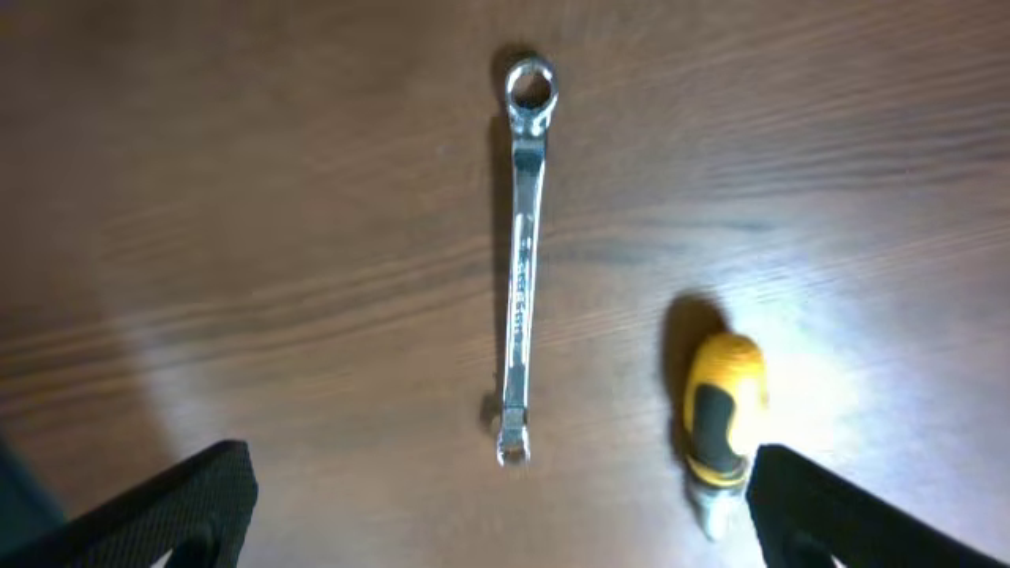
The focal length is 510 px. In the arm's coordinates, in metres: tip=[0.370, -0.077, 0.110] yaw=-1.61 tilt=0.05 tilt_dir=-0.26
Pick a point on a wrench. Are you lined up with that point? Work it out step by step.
Wrench: at (519, 261)
Spot straight below the gripper: (498, 259)
Offset right in the picture ≈ 0.009 m
Offset up in the picture ≈ -0.001 m
Picture right, in the arm's axes = (cos(yaw), sin(yaw)) = (cos(-1.61), sin(-1.61)) = (-0.039, -0.999)
Picture up, in the arm's axes = (-sin(yaw), cos(yaw)) = (0.999, -0.039)
Move = offset right × picture right + offset up × picture up = 0.009 × (-0.039, -0.999) + (-0.001) × (0.999, -0.039) = (-0.001, -0.009) m
Target = tip + move = (0.370, -0.077) + (-0.001, -0.009) = (0.369, -0.086) m
Length of the move = √((-0.001)² + (-0.009)²) = 0.009 m
Lined up (within 0.02 m)? 0.009 < 0.02, so yes
